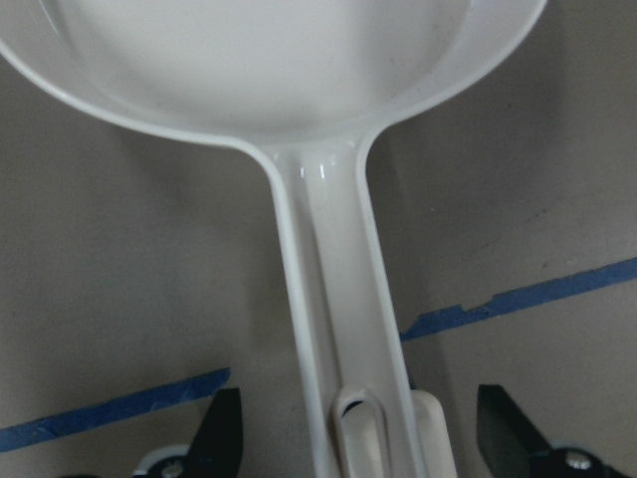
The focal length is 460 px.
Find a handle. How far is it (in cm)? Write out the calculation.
Pixel: (345, 333)
Edges: (293, 322), (391, 306)
Apparent span = √((391 - 293)² + (322 - 306)²) = 99 px
Real span ≈ 2.9 cm
Distance = focal length × real span / apparent span = 460 × 2.9 / 99 = 13.5 cm
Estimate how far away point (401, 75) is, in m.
0.209
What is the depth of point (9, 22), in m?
0.168
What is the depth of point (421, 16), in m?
0.210
